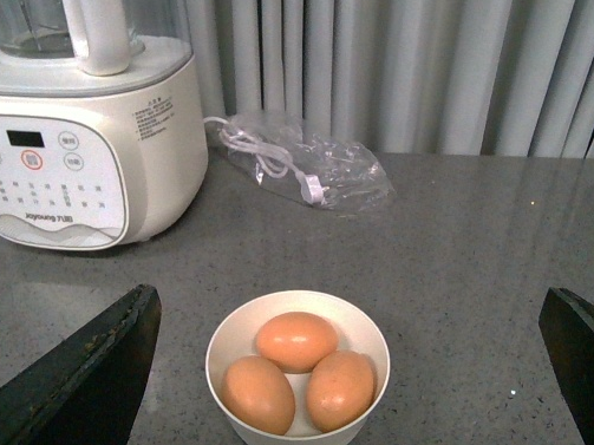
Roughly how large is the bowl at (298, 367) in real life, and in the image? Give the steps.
Real size ≈ 11.6 cm
Opposite edges: (236, 431), (358, 308)
Size in pixels = √((358 − 236)² + (431 − 308)²) = 173 px
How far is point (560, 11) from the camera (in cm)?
56.2
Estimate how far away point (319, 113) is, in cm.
65.6
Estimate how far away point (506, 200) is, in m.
0.565
